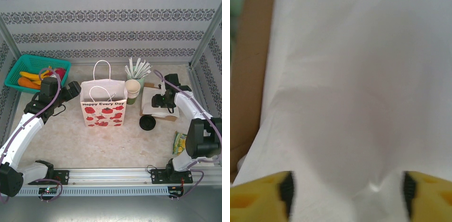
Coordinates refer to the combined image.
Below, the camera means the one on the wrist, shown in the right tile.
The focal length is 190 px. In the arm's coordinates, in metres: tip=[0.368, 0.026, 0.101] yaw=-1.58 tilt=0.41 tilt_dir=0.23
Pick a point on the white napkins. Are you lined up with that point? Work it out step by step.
White napkins: pixel (386, 89)
Where the gripper would land: (357, 142)
Error right in the picture ≈ 0.027 m
Error up in the picture ≈ 0.051 m
Picture right, in the arm's axes = (cos(yaw), sin(yaw)) = (cos(-1.58), sin(-1.58)) = (-0.009, -1.000)
Picture up, in the arm's axes = (-sin(yaw), cos(yaw)) = (1.000, -0.009)
Move = error right · picture right + error up · picture up = 0.027 · (-0.009, -1.000) + 0.051 · (1.000, -0.009) = (0.051, -0.027) m
Target = tip + move = (0.368, 0.026) + (0.051, -0.027) = (0.419, -0.001) m
Length of the move = √(0.051² + (-0.027)²) = 0.058 m
Lined up (within 0.02 m)? 0.058 ≥ 0.02, so no
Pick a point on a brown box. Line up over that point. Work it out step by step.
Brown box: pixel (249, 80)
Where the gripper would land: (357, 142)
Error right in the picture ≈ -0.086 m
Error up in the picture ≈ 0.057 m
Picture right, in the arm's axes = (cos(yaw), sin(yaw)) = (cos(-1.58), sin(-1.58)) = (-0.009, -1.000)
Picture up, in the arm's axes = (-sin(yaw), cos(yaw)) = (1.000, -0.009)
Move = error right · picture right + error up · picture up = -0.086 · (-0.009, -1.000) + 0.057 · (1.000, -0.009) = (0.058, 0.085) m
Target = tip + move = (0.368, 0.026) + (0.058, 0.085) = (0.426, 0.111) m
Length of the move = √(0.058² + 0.085²) = 0.103 m
Lined up before the move (within 0.02 m)? 0.103 ≥ 0.02, so no
